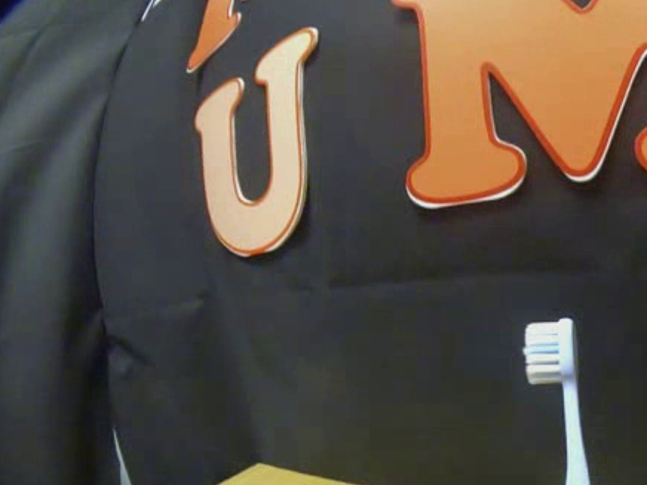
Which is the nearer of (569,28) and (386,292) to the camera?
(569,28)

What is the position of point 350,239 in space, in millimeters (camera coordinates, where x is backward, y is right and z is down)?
(-528, 30, -3)

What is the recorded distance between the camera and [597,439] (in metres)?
0.352

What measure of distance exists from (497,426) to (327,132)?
0.409m

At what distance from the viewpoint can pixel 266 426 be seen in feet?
2.396

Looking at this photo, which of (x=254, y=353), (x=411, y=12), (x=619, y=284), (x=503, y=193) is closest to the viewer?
(x=619, y=284)

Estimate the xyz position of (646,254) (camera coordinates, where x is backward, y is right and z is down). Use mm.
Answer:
(-307, 242, 1)

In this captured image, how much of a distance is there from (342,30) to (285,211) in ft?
0.834

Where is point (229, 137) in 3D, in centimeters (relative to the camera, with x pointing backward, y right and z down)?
(-70.1, -15.6, -17.9)

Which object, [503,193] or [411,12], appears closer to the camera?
[503,193]

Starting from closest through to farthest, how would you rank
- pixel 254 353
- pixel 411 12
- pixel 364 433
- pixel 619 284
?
1. pixel 619 284
2. pixel 411 12
3. pixel 364 433
4. pixel 254 353

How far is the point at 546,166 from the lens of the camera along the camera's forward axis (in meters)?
0.361

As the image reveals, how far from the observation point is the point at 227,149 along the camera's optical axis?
2.312ft

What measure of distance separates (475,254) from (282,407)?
1.393 feet

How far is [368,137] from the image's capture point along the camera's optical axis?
497mm

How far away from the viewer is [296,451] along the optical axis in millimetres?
696

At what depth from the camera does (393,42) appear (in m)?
0.471

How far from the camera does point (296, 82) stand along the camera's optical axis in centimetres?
58.2

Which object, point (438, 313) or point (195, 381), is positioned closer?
point (438, 313)

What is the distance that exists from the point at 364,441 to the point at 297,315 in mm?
203

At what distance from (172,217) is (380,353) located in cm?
49.4

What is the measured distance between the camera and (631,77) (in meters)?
0.301

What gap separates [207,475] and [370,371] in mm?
444
